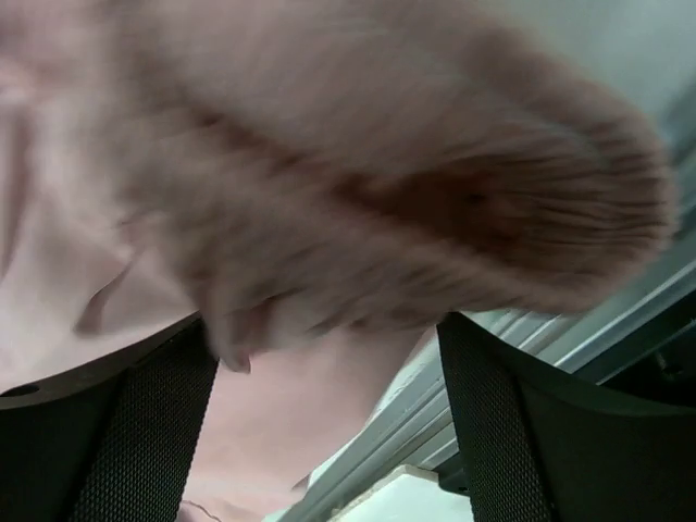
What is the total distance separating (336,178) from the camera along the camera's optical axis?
121mm

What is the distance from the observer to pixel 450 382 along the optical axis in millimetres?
132

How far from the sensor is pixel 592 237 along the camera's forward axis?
119 millimetres

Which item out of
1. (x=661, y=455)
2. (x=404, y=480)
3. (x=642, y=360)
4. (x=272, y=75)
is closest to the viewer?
(x=661, y=455)

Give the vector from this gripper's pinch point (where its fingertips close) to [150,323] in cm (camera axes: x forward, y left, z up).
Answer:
(1.2, 6.9, -0.4)

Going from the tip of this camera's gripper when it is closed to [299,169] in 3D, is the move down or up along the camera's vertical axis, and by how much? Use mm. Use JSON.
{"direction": "up", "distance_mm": 45}

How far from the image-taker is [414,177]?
11.9cm

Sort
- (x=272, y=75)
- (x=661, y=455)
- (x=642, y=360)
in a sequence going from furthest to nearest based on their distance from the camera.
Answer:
1. (x=642, y=360)
2. (x=272, y=75)
3. (x=661, y=455)

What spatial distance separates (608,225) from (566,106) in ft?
0.12

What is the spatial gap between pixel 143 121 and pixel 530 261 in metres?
0.12

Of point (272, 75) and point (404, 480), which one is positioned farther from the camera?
point (404, 480)

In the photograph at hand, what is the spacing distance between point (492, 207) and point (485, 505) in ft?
0.25

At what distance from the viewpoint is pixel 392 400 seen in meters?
0.21

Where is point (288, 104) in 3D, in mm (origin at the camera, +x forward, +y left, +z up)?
(110, 16, 42)

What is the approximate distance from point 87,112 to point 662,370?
0.21m

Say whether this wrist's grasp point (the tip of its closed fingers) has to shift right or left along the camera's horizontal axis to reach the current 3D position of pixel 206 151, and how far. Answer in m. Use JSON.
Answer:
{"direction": "left", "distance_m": 0.034}

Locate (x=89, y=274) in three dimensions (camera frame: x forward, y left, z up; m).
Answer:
(0.157, 0.096, -0.002)

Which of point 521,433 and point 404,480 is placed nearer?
point 521,433

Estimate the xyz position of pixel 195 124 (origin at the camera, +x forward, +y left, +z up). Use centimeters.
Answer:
(11.9, 4.3, 4.0)

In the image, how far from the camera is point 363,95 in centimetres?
10.6

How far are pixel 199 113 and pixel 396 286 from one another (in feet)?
0.24

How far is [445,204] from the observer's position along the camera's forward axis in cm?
12.3

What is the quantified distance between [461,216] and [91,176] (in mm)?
115

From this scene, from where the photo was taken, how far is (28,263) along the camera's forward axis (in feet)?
0.52

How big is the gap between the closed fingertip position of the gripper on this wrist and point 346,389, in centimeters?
4.6

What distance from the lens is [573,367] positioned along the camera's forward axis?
170 mm
